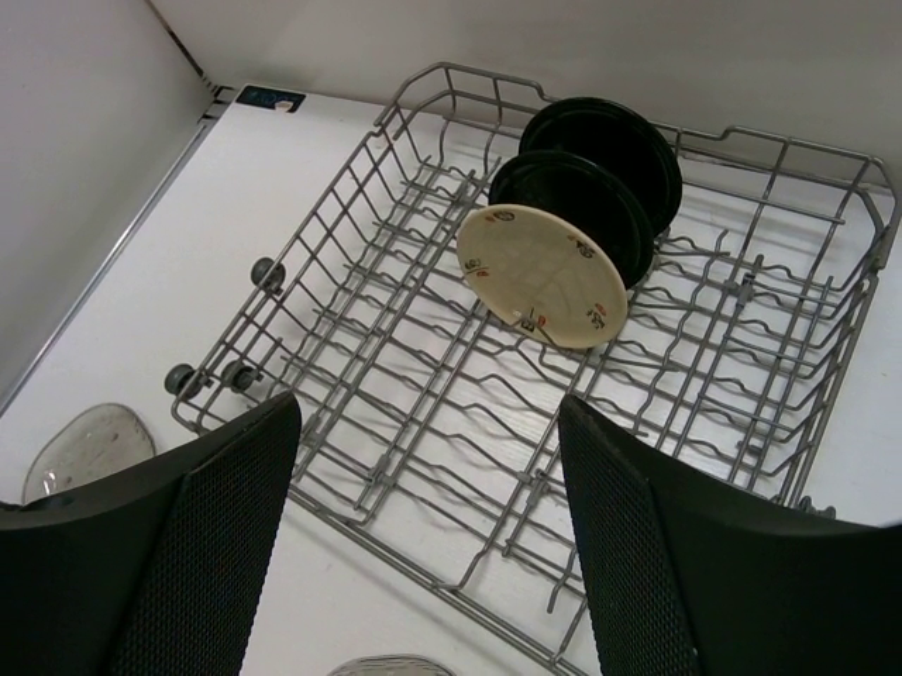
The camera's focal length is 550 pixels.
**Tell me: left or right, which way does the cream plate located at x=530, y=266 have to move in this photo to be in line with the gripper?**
Left

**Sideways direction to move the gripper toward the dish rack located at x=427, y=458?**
Left

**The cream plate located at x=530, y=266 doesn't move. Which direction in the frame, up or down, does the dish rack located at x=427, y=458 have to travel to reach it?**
Up

